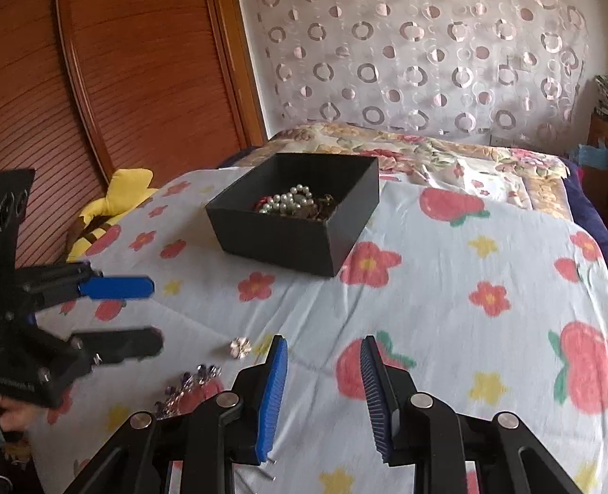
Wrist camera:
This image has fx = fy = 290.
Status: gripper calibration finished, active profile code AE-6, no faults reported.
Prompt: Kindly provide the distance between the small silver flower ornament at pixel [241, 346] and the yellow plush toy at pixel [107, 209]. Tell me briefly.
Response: Best guess: 27.0 inches.

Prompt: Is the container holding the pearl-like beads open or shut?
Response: It is open at the top.

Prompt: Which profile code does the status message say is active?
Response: The active profile code is AE-6.

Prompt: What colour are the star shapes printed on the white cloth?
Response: Yellow

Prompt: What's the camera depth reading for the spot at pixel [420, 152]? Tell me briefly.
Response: Roughly 42.5 inches from the viewpoint.

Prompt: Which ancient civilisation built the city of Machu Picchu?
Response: Machu Picchu was built by the Inca.

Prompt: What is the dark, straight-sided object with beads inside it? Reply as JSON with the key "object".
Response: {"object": "box"}

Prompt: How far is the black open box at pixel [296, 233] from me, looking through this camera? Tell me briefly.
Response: It's 8.8 inches away.

